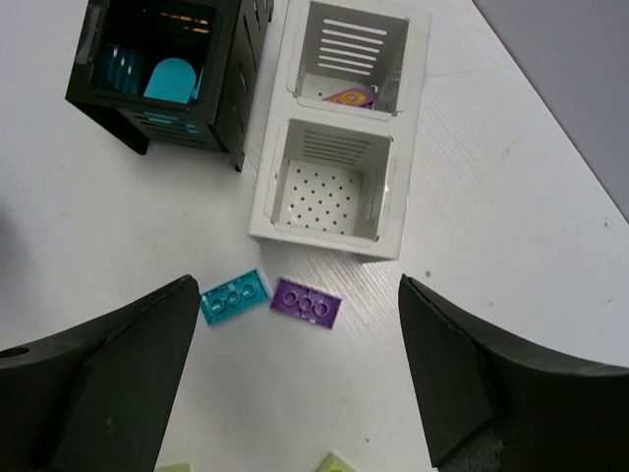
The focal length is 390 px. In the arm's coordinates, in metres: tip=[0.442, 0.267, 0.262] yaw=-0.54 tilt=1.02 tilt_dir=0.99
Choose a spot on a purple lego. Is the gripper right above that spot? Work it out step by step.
Purple lego: pixel (298, 300)
Where the gripper would land: (292, 288)
Offset right in the picture ≈ 0.006 m
Offset up in the picture ≈ -0.012 m
Picture right, in the arm's axes = (cos(yaw), sin(yaw)) = (cos(-0.54), sin(-0.54)) = (0.858, -0.514)
Picture up, in the arm's axes = (-sin(yaw), cos(yaw)) = (0.514, 0.858)
Move = offset right × picture right + offset up × picture up = 0.006 × (0.858, -0.514) + (-0.012) × (0.514, 0.858) = (-0.001, -0.013) m
Goal = tip + move = (0.442, 0.267) + (-0.001, -0.013) = (0.441, 0.254) m
Distance to move = √((-0.001)² + (-0.013)²) = 0.013 m
Lined up (within 0.02 m)? 0.013 < 0.02, so yes
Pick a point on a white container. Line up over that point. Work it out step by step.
White container: pixel (335, 169)
Where the gripper would land: (292, 288)
Offset right in the picture ≈ 0.040 m
Offset up in the picture ≈ 0.116 m
Picture right, in the arm's axes = (cos(yaw), sin(yaw)) = (cos(-0.54), sin(-0.54)) = (0.858, -0.514)
Picture up, in the arm's axes = (-sin(yaw), cos(yaw)) = (0.514, 0.858)
Move = offset right × picture right + offset up × picture up = 0.040 × (0.858, -0.514) + 0.116 × (0.514, 0.858) = (0.094, 0.079) m
Goal = tip + move = (0.442, 0.267) + (0.094, 0.079) = (0.536, 0.346) m
Distance to move = √(0.094² + 0.079²) = 0.123 m
Lined up to begin with (within 0.02 m)? 0.123 ≥ 0.02, so no
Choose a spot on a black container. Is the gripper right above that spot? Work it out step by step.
Black container: pixel (128, 34)
Where the gripper would land: (292, 288)
Offset right in the picture ≈ -0.136 m
Offset up in the picture ≈ 0.197 m
Picture right, in the arm's axes = (cos(yaw), sin(yaw)) = (cos(-0.54), sin(-0.54)) = (0.858, -0.514)
Picture up, in the arm's axes = (-sin(yaw), cos(yaw)) = (0.514, 0.858)
Move = offset right × picture right + offset up × picture up = -0.136 × (0.858, -0.514) + 0.197 × (0.514, 0.858) = (-0.015, 0.239) m
Goal = tip + move = (0.442, 0.267) + (-0.015, 0.239) = (0.427, 0.506) m
Distance to move = √((-0.015)² + 0.239²) = 0.239 m
Lined up (within 0.02 m)? 0.239 ≥ 0.02, so no
